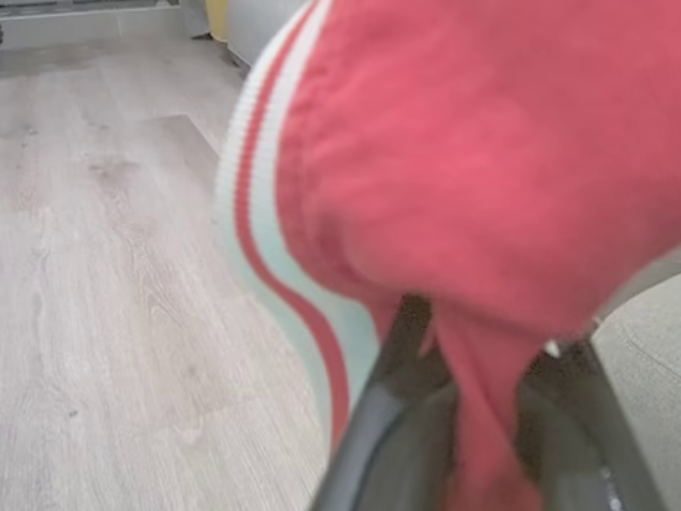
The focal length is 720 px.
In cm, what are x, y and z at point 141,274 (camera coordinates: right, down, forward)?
(-37.1, 3.0, 150.2)

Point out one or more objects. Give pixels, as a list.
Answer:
- red cloth (539, 12)

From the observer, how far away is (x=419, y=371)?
0.285 ft

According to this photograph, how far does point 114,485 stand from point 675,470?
71.8 cm

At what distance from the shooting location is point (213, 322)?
1.321m

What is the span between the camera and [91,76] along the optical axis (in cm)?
293.8

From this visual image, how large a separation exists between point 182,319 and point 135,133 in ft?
3.603

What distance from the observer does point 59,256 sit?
160.2cm

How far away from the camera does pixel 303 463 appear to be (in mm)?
996

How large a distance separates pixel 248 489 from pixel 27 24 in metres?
3.156

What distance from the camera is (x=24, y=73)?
9.923 ft

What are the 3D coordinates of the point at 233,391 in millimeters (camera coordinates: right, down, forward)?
(-152, 198, 1152)

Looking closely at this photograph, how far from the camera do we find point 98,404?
3.803 ft

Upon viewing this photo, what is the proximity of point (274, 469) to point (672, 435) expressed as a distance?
579mm

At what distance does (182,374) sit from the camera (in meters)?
1.200
